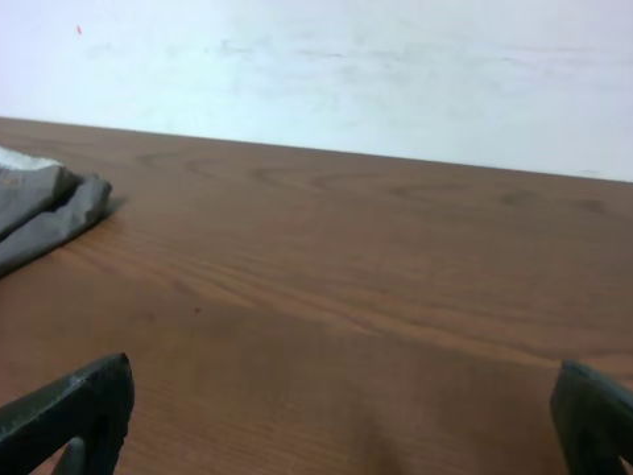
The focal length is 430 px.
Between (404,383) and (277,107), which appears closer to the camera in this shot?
(404,383)

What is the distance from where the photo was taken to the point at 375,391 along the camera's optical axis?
0.960 feet

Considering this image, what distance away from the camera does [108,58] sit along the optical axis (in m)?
0.73

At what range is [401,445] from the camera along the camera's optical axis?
0.849 ft

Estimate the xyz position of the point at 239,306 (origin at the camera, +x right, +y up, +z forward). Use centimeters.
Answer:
(-6.6, -5.9, 37.3)

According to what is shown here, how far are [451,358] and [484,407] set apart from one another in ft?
0.14

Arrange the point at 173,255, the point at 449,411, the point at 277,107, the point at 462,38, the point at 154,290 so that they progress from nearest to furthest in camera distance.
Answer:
the point at 449,411, the point at 154,290, the point at 173,255, the point at 462,38, the point at 277,107

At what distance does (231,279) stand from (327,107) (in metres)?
0.33

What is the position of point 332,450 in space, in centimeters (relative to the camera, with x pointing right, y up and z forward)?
(1.0, -13.0, 26.0)

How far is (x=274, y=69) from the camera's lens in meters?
0.62

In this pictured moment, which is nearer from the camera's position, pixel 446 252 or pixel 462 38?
pixel 446 252

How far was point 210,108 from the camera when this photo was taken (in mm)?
705

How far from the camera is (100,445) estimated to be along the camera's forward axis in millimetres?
88

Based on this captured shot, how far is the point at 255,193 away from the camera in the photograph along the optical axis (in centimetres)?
54.8

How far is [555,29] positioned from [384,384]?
0.44 meters

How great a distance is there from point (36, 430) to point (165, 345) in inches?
11.35

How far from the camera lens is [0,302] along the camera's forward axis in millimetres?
399
